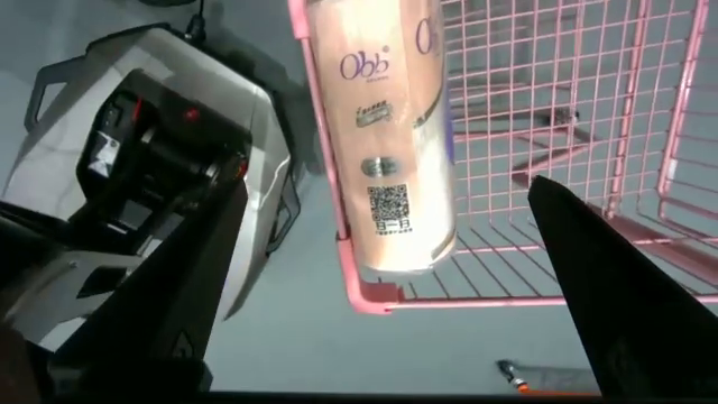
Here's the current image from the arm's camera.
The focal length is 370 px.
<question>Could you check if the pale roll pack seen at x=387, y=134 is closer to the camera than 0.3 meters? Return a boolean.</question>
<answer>true</answer>
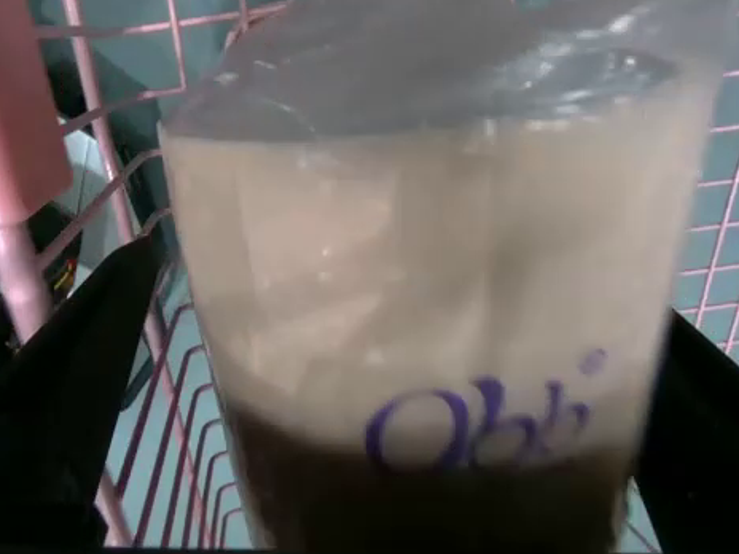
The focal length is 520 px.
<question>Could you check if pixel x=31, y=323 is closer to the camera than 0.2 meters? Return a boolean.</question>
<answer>true</answer>
